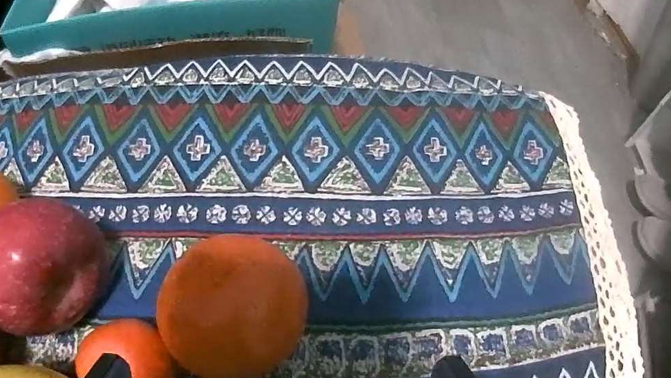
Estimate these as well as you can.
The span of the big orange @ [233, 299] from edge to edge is 0.064 m.
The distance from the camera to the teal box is 0.360 m.
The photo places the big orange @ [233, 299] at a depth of 0.166 m.
